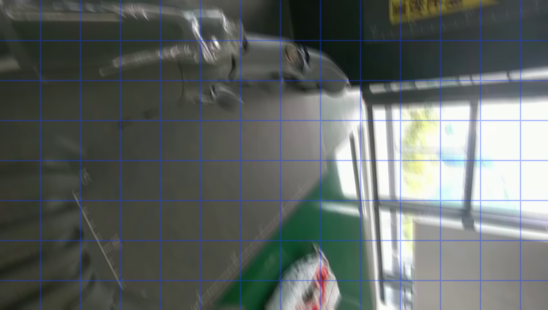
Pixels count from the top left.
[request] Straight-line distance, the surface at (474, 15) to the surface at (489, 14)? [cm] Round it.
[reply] Around 1 centimetre.
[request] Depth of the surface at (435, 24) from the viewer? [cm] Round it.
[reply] It's roughly 26 centimetres from the lens.
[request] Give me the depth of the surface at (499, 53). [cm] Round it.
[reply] 24 centimetres, roughly.
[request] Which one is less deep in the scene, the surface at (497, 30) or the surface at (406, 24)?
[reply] the surface at (497, 30)
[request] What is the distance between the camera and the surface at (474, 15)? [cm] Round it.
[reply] The camera is 25 centimetres from the surface at (474, 15).
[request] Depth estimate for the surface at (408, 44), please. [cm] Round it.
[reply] Estimated at 29 centimetres.
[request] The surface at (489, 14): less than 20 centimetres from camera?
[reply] No.
